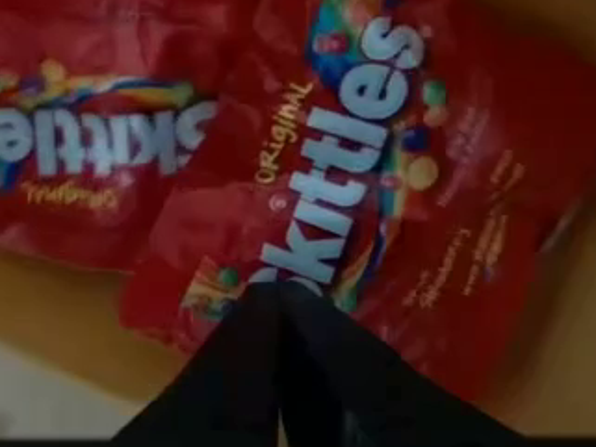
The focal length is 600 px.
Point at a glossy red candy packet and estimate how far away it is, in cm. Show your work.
Pixel: (416, 132)
Edges: (221, 105), (531, 270)
Apparent size = sqrt((531 - 221)**2 + (270 - 105)**2) = 351 px
True size ~ 6.6 cm
Depth = focal length * true size / apparent size = 600 * 6.6 / 351 = 11.3 cm
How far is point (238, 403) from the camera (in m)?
0.064
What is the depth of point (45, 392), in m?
0.164
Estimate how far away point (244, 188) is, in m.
0.111
